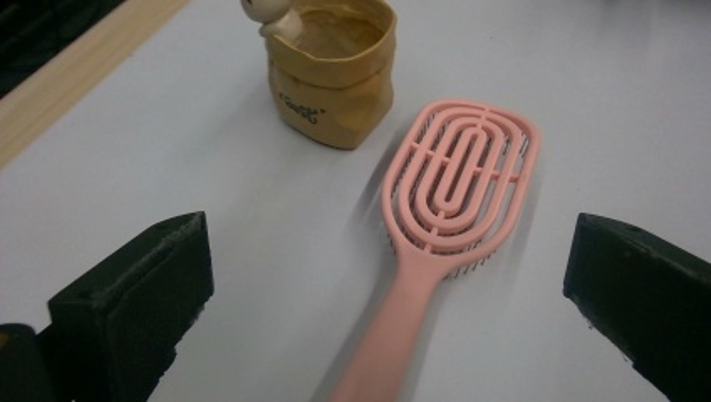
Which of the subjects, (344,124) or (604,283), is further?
(344,124)

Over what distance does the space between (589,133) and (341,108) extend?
18.1cm

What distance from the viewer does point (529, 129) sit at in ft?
0.708

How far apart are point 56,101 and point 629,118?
0.470 m

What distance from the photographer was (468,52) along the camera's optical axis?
303mm

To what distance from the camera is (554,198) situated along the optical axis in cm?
23.4

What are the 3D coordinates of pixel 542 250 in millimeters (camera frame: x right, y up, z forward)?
(112, -29, 216)

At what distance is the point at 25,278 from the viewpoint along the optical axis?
0.216m

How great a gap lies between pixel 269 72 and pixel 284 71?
0.092 feet

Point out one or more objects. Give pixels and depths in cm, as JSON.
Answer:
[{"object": "pouch", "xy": [332, 74], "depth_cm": 19.6}, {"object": "brush", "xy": [453, 201], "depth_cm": 19.6}]

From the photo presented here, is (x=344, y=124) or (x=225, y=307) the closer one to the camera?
(x=225, y=307)

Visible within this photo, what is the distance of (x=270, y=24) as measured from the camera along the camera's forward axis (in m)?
0.196

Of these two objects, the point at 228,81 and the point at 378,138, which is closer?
the point at 378,138

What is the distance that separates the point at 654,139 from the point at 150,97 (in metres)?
0.378

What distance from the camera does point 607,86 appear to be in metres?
0.280

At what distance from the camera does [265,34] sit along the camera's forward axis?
20.1 cm

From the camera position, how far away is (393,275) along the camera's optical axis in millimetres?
211

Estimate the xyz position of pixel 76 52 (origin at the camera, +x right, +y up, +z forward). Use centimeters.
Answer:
(-27.3, 14.5, 35.2)
